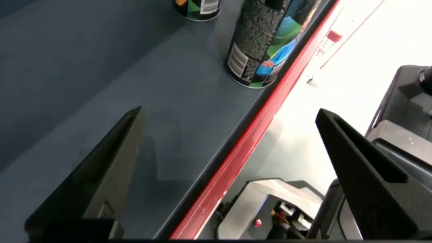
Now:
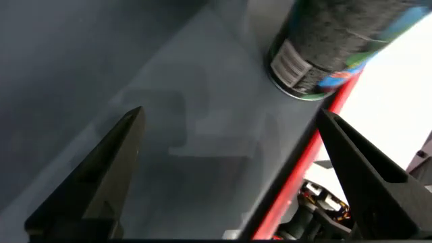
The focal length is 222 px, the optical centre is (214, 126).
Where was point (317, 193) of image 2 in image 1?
[291, 213]
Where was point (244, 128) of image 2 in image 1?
[208, 103]
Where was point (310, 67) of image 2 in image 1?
[248, 58]
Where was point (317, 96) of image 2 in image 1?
[259, 84]
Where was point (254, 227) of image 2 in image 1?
[215, 168]
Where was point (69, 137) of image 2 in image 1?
[80, 104]
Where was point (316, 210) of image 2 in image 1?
[290, 229]
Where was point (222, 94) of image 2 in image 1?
[193, 82]
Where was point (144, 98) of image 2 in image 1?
[137, 81]
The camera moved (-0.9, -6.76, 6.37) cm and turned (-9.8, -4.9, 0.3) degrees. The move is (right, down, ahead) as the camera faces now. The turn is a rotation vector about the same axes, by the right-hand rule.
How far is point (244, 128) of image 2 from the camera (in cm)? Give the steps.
Match in image 1: (208, 103)
Lens distortion: small
With the camera's turn undone = (208, 103) rotated by (9.8, 4.9, -0.3) degrees = (227, 63)
Parallax in y = 63 - 128 = -65 px
Pixels from centre = 63 - 126 = -63 px
Depth = (focal length * move down - pixels from centre * move ahead) / parallax = (222 * (-6.76) - (-63) * 6.37) / (-65) = (-1500.72 - (-401.31)) / (-65) = -1099.41 / (-65) = 16.9 cm
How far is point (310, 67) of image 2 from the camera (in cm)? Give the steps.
Match in image 1: (248, 58)
Lens distortion: small
With the camera's turn undone = (248, 58) rotated by (9.8, 4.9, -0.3) degrees = (271, 12)
Parallax in y = 12 - 67 = -55 px
Pixels from centre = 12 - 126 = -114 px
Depth = (focal length * move down - pixels from centre * move ahead) / parallax = (222 * (-6.76) - (-114) * 6.37) / (-55) = (-1500.72 - (-726.18)) / (-55) = -774.54 / (-55) = 14.1 cm
